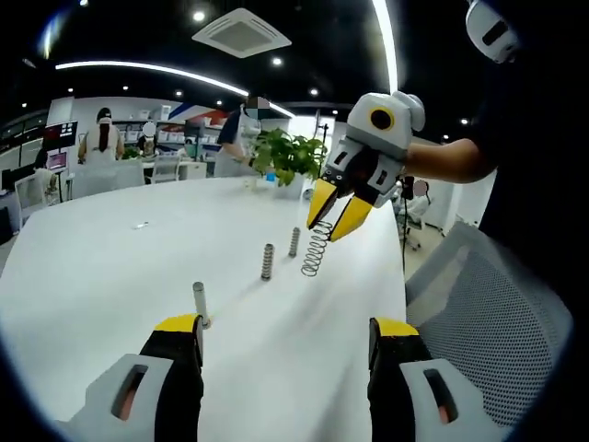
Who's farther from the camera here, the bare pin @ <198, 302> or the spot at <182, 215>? the spot at <182, 215>
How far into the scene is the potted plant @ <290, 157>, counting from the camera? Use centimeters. 83.5 cm
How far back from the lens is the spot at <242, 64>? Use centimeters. 290.2 cm
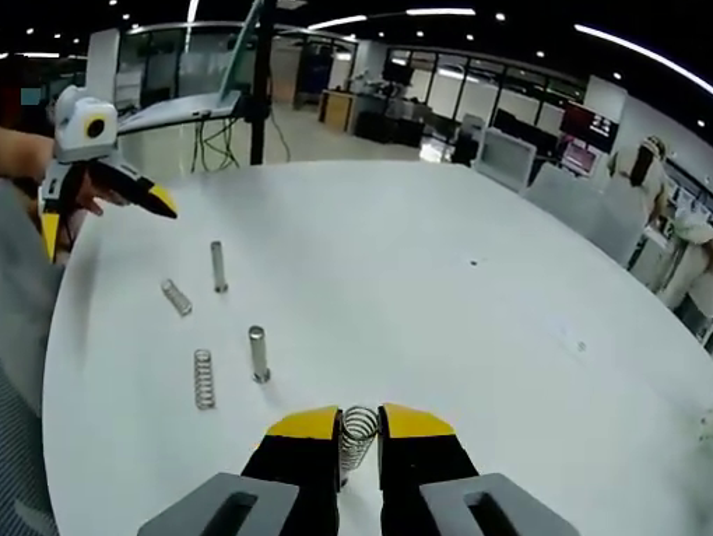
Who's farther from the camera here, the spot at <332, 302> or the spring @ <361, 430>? the spot at <332, 302>
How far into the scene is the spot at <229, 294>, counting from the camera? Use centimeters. 30.1 cm
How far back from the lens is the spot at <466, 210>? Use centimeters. 66.2 cm
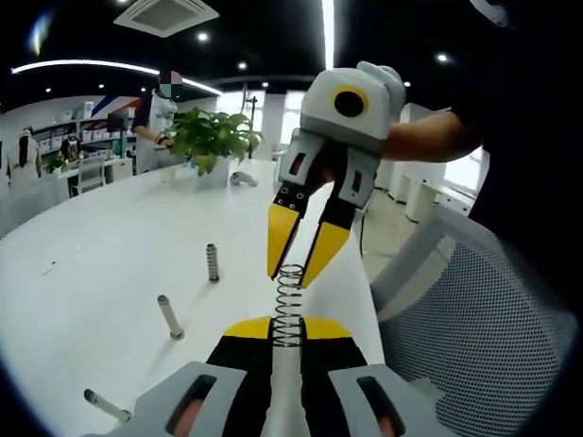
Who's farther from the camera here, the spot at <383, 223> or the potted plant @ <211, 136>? the spot at <383, 223>
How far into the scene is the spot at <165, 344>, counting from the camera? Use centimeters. 14.8 cm
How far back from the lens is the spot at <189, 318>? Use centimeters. 19.0 cm
